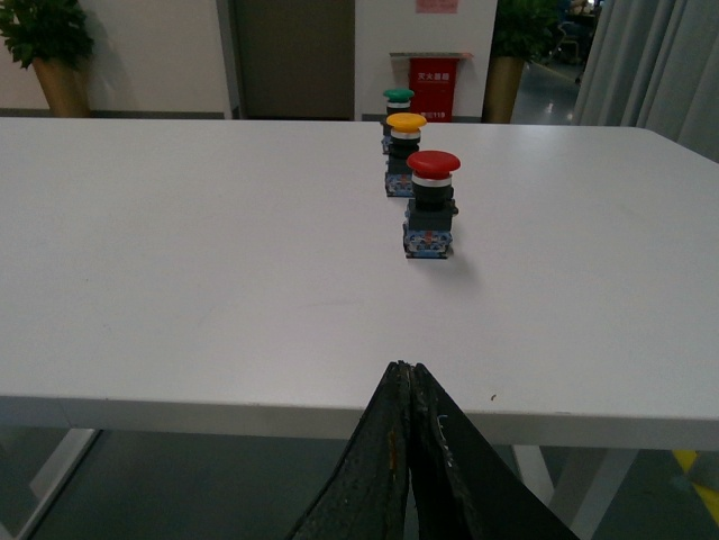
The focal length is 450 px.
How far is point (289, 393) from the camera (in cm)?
23.7
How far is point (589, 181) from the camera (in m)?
0.521
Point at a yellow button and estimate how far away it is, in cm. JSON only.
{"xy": [406, 123], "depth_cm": 42.5}
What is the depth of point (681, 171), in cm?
56.6
